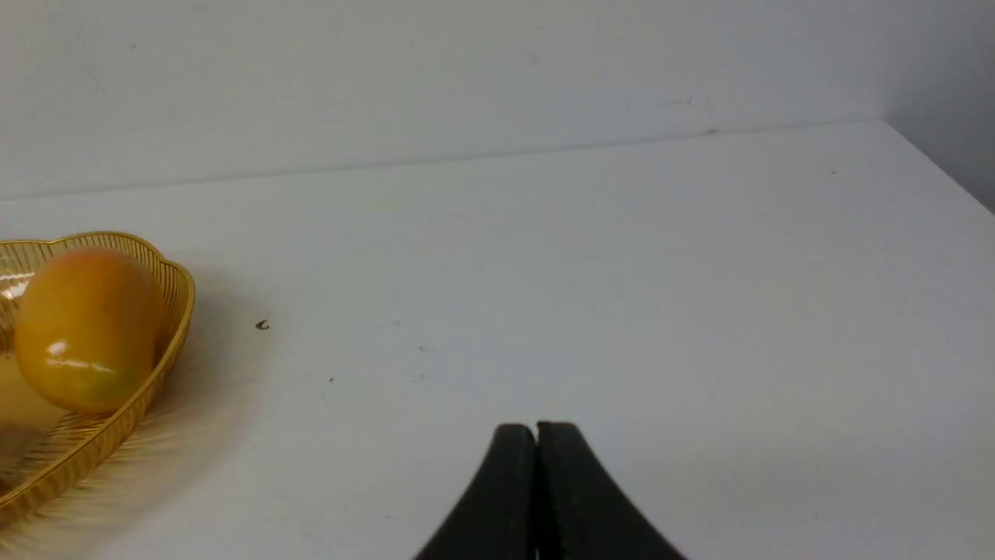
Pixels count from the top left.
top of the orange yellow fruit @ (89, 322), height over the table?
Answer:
It reaches 5.7 centimetres.
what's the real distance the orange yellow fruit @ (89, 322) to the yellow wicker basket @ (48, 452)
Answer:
Best guess: 6.5 centimetres.
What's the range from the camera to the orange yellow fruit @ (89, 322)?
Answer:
Maybe 32.6 centimetres.
